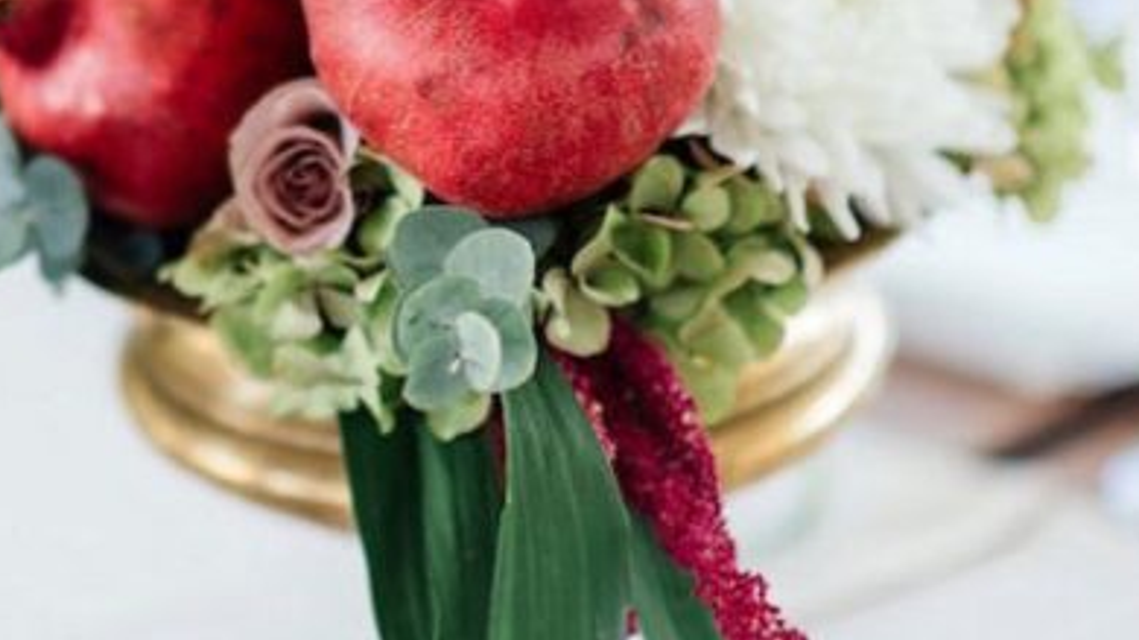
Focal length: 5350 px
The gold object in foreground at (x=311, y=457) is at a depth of 1.27 m.
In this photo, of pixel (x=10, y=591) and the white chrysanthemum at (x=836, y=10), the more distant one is pixel (x=10, y=591).
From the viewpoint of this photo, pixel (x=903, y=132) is 1.22 m away.
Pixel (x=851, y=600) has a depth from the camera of 1.44 m.
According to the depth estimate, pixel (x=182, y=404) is 1.30 m from the camera.
